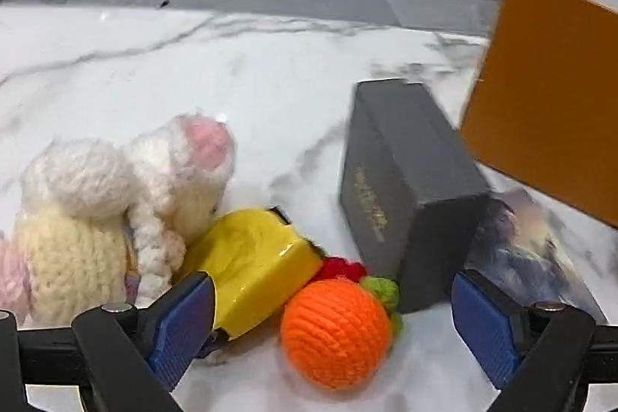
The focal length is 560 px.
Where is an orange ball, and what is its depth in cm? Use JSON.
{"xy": [333, 333], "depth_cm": 19.2}
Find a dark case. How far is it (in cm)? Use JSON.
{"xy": [403, 193], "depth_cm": 20.5}
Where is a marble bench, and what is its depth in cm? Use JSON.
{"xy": [49, 65], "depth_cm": 34.6}
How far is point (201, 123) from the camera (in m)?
0.229
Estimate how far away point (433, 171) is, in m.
0.206
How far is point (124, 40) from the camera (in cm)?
37.9
